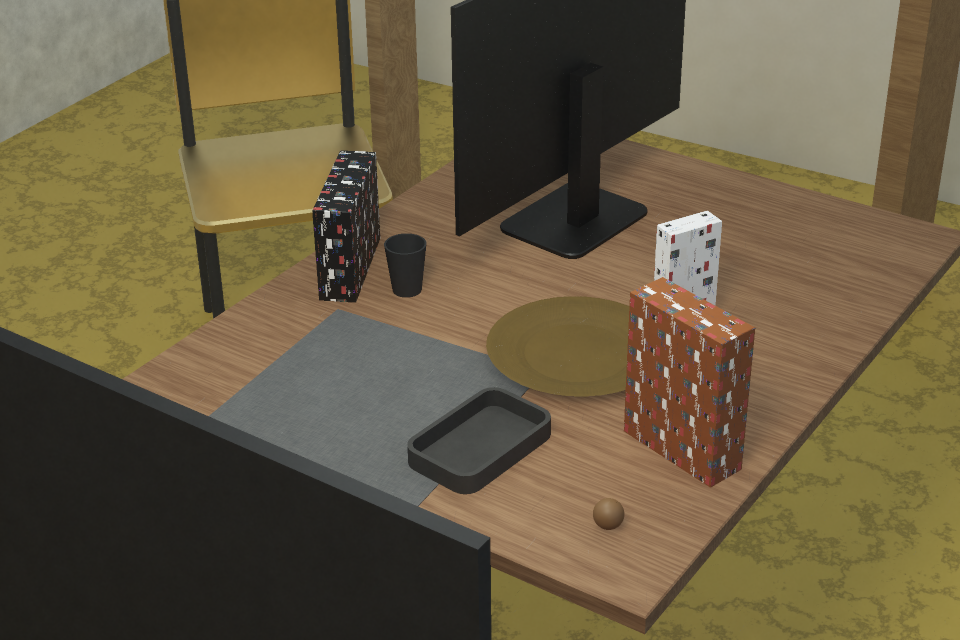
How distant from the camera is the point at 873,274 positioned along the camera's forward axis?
8.297 feet

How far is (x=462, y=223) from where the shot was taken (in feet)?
7.980

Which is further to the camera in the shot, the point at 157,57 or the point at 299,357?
the point at 157,57

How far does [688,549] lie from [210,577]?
0.613m

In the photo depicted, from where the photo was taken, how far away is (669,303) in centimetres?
203.7

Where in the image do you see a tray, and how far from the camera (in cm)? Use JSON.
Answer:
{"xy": [479, 440], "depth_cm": 216.2}

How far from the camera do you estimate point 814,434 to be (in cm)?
352.4

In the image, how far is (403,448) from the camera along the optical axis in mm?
2154

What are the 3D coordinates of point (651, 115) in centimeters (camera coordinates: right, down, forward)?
(29.7, -35.4, 275.6)

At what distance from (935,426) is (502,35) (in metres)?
1.680

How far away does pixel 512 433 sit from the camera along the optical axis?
217.5 cm

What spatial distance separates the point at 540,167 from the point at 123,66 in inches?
118.13

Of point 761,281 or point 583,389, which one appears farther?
point 761,281

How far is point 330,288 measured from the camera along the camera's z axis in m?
2.466

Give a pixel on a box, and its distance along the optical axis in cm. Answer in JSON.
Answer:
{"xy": [346, 226], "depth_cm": 240.2}

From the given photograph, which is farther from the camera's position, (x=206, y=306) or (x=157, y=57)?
(x=157, y=57)

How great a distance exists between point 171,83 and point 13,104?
55.3 cm

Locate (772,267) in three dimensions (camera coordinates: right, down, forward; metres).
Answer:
(0.469, -0.084, 2.551)

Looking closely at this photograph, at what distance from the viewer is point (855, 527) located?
3.254 m
